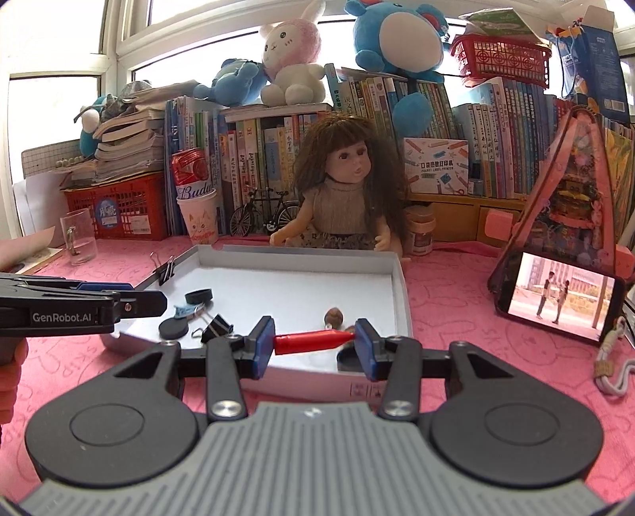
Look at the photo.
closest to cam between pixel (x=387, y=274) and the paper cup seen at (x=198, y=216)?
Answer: pixel (x=387, y=274)
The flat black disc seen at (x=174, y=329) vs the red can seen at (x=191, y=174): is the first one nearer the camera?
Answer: yep
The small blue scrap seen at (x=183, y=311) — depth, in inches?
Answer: 11.8 in
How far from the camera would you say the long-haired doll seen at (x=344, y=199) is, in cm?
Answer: 43.8 cm
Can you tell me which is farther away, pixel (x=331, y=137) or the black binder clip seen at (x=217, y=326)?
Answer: pixel (x=331, y=137)
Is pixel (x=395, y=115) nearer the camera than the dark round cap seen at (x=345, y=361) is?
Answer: nope
